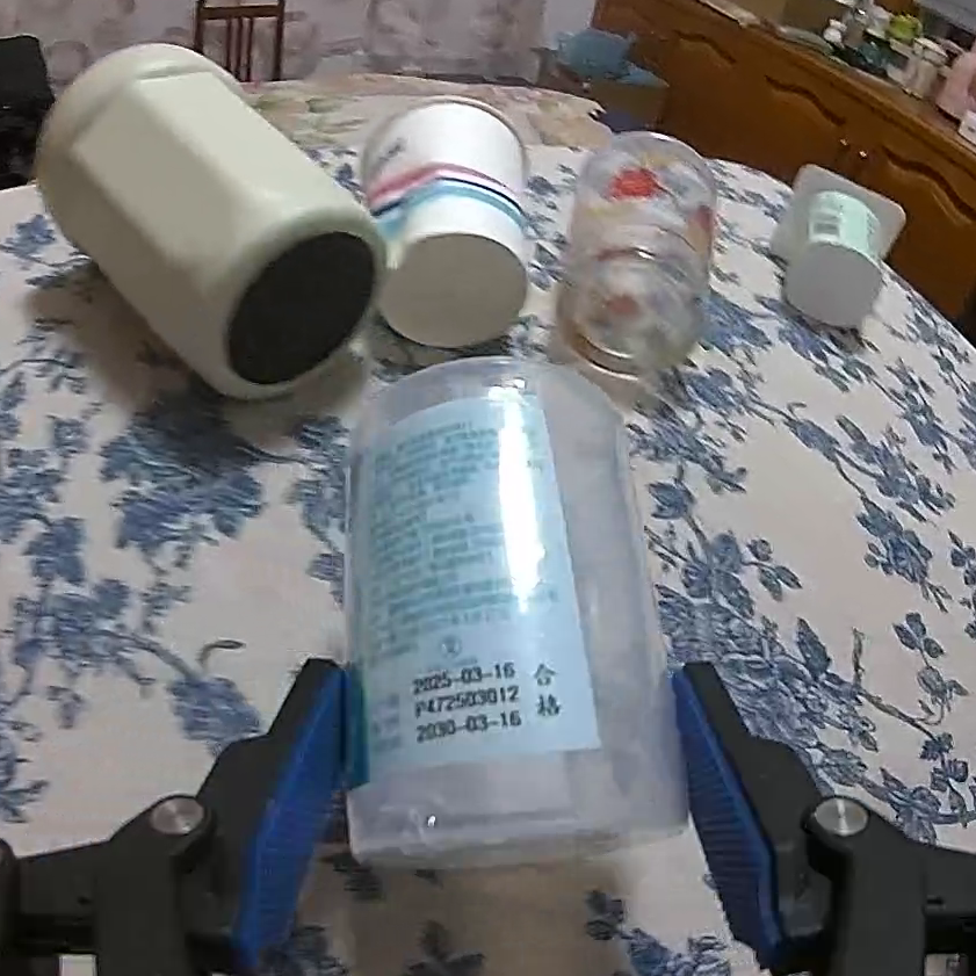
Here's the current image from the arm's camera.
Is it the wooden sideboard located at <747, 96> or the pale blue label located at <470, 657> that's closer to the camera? the pale blue label
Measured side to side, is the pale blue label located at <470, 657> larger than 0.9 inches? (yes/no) yes
